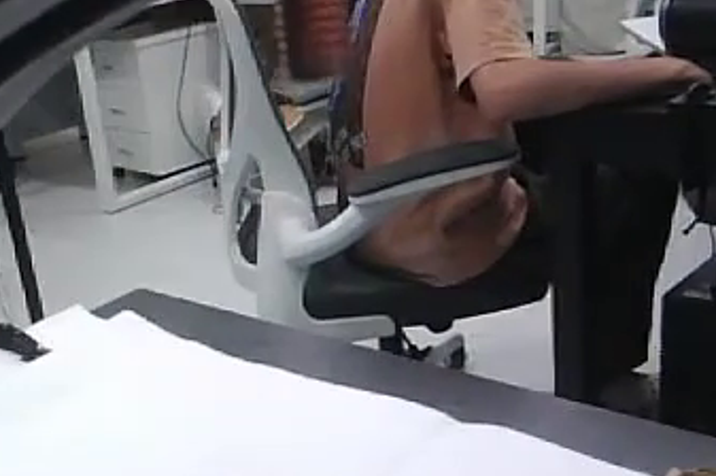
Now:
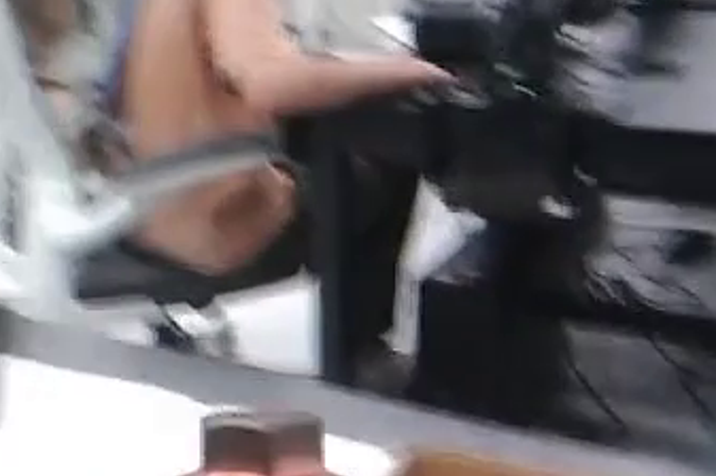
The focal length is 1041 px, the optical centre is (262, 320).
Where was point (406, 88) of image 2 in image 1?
[658, 89]
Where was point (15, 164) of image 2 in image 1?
[248, 176]
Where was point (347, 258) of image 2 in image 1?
[590, 273]
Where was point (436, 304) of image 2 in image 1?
[683, 321]
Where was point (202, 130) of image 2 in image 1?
[436, 139]
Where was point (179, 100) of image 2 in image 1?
[412, 109]
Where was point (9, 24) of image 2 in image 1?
[244, 38]
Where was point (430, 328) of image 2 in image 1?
[677, 346]
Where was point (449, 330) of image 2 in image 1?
[699, 348]
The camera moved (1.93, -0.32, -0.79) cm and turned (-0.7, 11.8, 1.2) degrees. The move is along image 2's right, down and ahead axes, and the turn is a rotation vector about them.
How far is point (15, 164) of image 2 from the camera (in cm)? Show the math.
In image 1: (248, 176)
Lens distortion: small
Corrected for the turn = (248, 176) rotated by (0.7, -11.8, -1.2) degrees = (26, 162)
Disparity in x = 26 − 15 = 11 px
Pixels from centre = 26 − 262 = -236 px
Depth = (focal length × move right − pixels from centre × move ahead) ÷ disparity = (1041 × 1.93 − (-236) × (-0.79)) ÷ 11 = (2009.13 − 186.44) ÷ 11 = 1822.69 ÷ 11 = 165.7 cm
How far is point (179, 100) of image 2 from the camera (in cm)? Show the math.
In image 1: (412, 109)
Lens distortion: small
Corrected for the turn = (412, 109) rotated by (0.7, -11.8, -1.2) degrees = (192, 97)
Disparity in x = 192 − 179 = 13 px
Pixels from centre = 192 − 262 = -70 px
Depth = (focal length × move right − pixels from centre × move ahead) ÷ disparity = (1041 × 1.93 − (-70) × (-0.79)) ÷ 13 = (2009.13 − 55.3) ÷ 13 = 1953.83 ÷ 13 = 150.3 cm
